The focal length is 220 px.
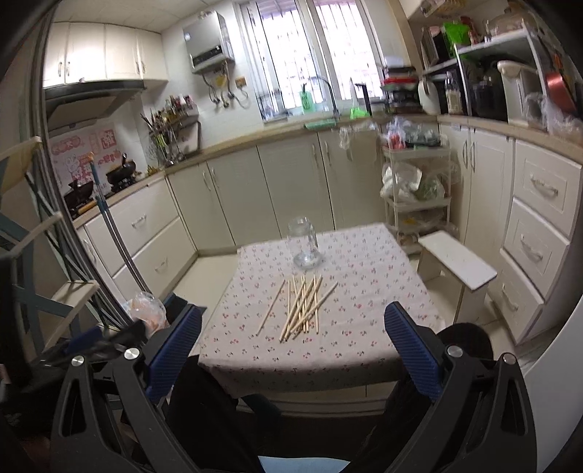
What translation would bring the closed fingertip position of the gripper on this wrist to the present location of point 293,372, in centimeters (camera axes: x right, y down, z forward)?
(-0.1, 19.9, 23.4)

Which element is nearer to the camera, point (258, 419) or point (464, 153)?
point (258, 419)

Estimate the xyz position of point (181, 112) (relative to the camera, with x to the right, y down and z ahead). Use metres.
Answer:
(-0.957, -1.125, 1.504)

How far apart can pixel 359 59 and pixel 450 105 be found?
97.7cm

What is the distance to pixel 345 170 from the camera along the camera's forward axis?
4.039 feet

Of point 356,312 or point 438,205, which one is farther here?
point 438,205

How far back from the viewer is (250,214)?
1.505 m

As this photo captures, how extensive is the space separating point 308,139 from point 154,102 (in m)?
1.708

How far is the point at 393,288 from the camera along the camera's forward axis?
18.71 inches

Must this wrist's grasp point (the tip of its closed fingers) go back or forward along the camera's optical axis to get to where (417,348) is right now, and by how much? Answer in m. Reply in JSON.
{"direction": "back", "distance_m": 0.047}

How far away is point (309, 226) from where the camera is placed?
2.056 feet

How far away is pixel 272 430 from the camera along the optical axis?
1.849 feet

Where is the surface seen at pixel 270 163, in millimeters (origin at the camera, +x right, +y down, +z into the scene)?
(-136, -486, 1295)

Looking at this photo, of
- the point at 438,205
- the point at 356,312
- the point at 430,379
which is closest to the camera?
the point at 430,379

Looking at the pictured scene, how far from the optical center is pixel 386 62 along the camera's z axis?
1101 mm

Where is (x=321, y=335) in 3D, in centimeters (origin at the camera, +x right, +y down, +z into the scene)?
(5.7, 18.2, 42.0)

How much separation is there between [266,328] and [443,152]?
1.099m

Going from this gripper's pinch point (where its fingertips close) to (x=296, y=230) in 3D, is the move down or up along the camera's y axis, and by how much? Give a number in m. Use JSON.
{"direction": "up", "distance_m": 0.074}

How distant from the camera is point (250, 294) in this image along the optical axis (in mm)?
581

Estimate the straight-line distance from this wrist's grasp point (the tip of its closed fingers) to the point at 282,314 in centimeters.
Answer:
38.9

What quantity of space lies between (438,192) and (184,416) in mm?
1275

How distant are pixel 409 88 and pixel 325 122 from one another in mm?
660

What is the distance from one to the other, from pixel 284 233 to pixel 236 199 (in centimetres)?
40.3

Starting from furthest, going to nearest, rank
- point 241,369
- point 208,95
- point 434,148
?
point 208,95
point 434,148
point 241,369

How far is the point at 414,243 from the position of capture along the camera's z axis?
3.743 feet

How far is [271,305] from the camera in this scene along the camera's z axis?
0.528m

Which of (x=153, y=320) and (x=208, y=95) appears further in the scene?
(x=208, y=95)
